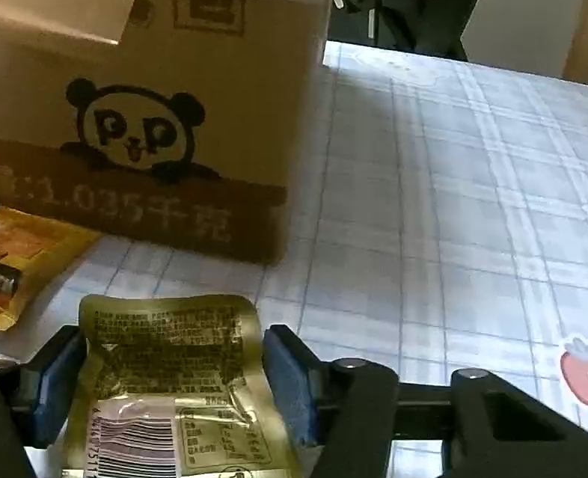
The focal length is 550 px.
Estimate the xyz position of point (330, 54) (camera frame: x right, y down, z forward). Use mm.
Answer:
(29, -129, 380)

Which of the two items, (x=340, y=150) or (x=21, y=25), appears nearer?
(x=21, y=25)

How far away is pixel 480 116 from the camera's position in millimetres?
334

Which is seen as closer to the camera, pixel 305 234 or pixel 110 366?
pixel 110 366

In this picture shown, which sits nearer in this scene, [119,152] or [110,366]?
[110,366]

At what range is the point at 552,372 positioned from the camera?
181mm

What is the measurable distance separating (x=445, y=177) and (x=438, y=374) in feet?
0.40

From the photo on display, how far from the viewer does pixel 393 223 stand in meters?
0.24

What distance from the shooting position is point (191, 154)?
17.7 cm

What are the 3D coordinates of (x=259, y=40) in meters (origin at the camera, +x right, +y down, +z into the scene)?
(-0.008, -0.055, 0.150)

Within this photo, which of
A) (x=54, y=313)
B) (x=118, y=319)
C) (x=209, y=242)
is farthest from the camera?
(x=209, y=242)

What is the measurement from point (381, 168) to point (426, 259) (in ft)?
0.21

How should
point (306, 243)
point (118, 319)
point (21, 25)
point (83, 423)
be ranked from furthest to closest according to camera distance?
point (306, 243) > point (118, 319) > point (83, 423) > point (21, 25)

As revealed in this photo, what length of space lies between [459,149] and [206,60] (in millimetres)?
182

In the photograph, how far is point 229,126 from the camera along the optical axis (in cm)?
16.9

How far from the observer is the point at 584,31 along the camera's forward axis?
0.46 m

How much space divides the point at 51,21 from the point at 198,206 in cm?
9.8

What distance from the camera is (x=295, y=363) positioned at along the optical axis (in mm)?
114

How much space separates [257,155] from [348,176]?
0.09 m

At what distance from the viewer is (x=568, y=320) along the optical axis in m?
0.20

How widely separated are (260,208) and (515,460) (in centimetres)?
13.3

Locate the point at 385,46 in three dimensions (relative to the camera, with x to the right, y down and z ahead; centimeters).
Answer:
(18.1, -35.1, 98.9)

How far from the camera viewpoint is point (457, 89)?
0.36 metres
